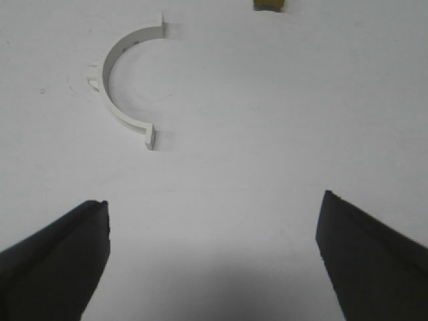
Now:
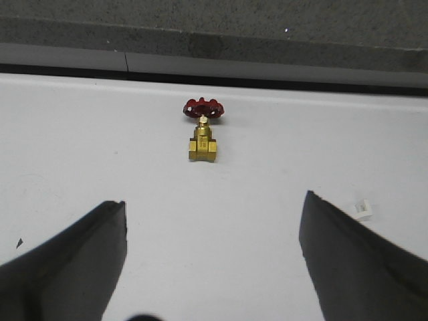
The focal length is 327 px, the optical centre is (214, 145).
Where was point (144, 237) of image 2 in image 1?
[211, 79]
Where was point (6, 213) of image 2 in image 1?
[76, 50]
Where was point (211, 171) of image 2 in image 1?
[279, 20]
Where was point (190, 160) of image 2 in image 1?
[254, 8]
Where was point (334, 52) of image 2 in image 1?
out of view
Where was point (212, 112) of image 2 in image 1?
out of view
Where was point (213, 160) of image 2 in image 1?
[280, 9]
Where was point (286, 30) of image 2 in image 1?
out of view
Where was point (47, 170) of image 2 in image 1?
[111, 12]
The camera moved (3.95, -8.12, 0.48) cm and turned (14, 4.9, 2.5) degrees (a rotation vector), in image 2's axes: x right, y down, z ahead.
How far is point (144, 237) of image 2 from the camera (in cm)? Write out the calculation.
Same point in image 1: (211, 79)
Lens distortion: small
Corrected for the turn = (211, 79) rotated by (-14, -4.9, -2.5) degrees = (182, 160)
Parallax in y = 160 - 237 = -77 px
Pixels from centre = 160 - 145 = 15 px
Depth = (focal length * move down - pixels from centre * move ahead) / parallax = (327 * (-8.12) - 15 * 0.48) / (-77) = (-2655.24 - 7.2) / (-77) = -2662.44 / (-77) = 34.6 cm
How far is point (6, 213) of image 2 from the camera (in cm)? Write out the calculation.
Same point in image 1: (76, 50)
Lens distortion: small
Corrected for the turn = (76, 50) rotated by (-14, -4.9, -2.5) degrees = (45, 137)
Parallax in y = 137 - 213 = -76 px
Pixels from centre = 137 - 145 = -8 px
Depth = (focal length * move down - pixels from centre * move ahead) / parallax = (327 * (-8.12) - (-8) * 0.48) / (-76) = (-2655.24 - (-3.84)) / (-76) = -2651.4 / (-76) = 34.9 cm
